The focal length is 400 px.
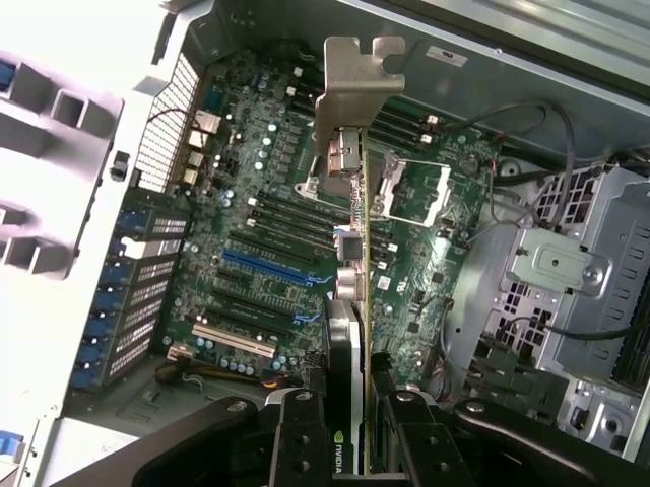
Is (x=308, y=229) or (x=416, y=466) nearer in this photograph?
(x=416, y=466)

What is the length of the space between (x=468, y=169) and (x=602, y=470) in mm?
375

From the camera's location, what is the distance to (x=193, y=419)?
0.09 m

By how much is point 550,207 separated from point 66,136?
50.9 cm

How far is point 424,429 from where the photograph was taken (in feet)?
0.29

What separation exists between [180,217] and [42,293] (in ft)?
0.62

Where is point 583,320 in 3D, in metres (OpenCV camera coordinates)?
(0.231, 0.064, 0.352)

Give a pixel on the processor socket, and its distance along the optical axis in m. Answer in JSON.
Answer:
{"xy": [416, 193], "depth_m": 0.417}

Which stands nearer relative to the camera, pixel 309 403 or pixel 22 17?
pixel 309 403

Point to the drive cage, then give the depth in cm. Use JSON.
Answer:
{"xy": [579, 274], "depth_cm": 34.9}

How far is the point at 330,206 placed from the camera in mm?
412

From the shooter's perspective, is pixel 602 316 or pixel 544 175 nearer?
pixel 602 316

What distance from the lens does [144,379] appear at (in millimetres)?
351

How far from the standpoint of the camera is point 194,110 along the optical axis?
0.37m

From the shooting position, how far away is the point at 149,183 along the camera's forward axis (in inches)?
12.92

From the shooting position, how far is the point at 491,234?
0.43 m

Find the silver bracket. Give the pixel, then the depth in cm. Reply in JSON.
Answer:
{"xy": [354, 82], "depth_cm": 12.2}

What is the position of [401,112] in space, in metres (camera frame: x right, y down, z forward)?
(0.080, -0.141, 0.410)

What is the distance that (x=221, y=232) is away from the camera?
409 millimetres

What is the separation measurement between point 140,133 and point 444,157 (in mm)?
292
